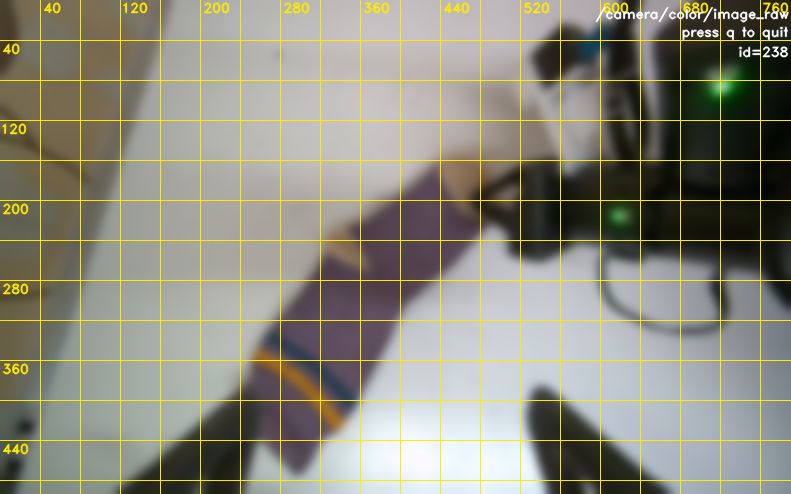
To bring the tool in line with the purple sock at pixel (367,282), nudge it left.
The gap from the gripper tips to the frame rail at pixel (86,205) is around 44.9 centimetres.
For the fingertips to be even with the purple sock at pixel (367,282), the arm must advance 16.3 centimetres.
